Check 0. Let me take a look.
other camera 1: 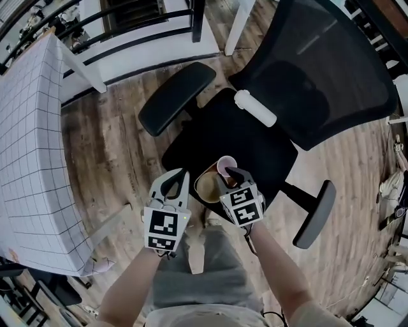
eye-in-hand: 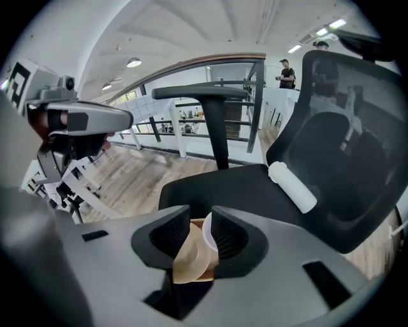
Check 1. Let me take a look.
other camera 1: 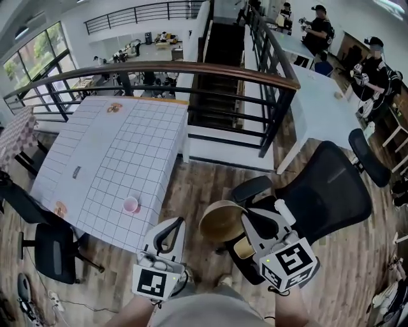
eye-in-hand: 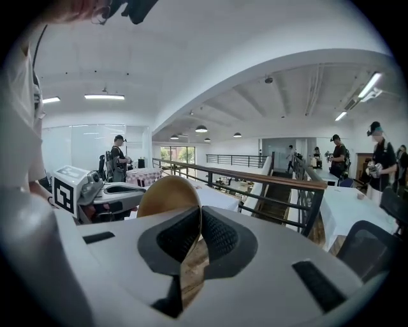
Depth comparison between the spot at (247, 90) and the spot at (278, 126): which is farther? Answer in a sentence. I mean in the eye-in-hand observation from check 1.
Ranking the spot at (247, 90) and the spot at (278, 126) by depth, the farther comes out as the spot at (278, 126).

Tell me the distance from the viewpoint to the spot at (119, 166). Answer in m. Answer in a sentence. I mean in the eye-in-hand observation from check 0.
Measured from the camera, the spot at (119, 166) is 1.23 metres away.

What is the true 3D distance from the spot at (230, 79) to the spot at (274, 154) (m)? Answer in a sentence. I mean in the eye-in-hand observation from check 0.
The spot at (230, 79) and the spot at (274, 154) are 6.32 metres apart.

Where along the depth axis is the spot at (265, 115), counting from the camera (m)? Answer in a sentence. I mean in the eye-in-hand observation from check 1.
Measured from the camera, the spot at (265, 115) is 4.70 metres away.

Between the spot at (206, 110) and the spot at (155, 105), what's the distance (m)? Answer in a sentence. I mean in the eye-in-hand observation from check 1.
distance from the spot at (206, 110) to the spot at (155, 105) is roughly 2.37 metres

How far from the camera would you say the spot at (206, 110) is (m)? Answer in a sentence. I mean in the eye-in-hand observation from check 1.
Measured from the camera, the spot at (206, 110) is 4.43 metres away.

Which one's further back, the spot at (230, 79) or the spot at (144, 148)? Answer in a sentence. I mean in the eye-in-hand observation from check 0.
Comparing the spot at (230, 79) with the spot at (144, 148), the object at greater depth is the spot at (230, 79).

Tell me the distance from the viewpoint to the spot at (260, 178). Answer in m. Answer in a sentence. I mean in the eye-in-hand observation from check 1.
The camera sees the spot at (260, 178) at a depth of 0.85 metres.

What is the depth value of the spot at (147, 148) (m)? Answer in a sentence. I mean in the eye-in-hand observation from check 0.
The picture puts the spot at (147, 148) at a depth of 1.48 metres.

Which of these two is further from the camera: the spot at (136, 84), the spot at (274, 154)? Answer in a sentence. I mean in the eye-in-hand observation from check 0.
Given the spot at (136, 84) and the spot at (274, 154), the farther one from the lens is the spot at (136, 84).

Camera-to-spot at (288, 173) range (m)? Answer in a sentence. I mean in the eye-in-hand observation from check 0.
The z-distance from the camera to the spot at (288, 173) is 0.27 metres.

